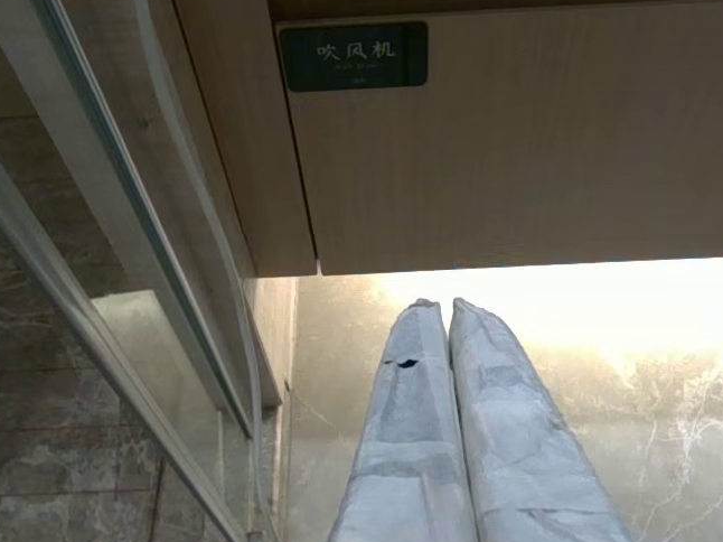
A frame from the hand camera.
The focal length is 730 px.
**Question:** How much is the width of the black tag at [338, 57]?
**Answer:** It's about 4.1 centimeters across.

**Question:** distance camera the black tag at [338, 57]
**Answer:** About 49.7 centimeters from the camera.

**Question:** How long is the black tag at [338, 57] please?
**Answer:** My estimate is 9.8 centimeters.

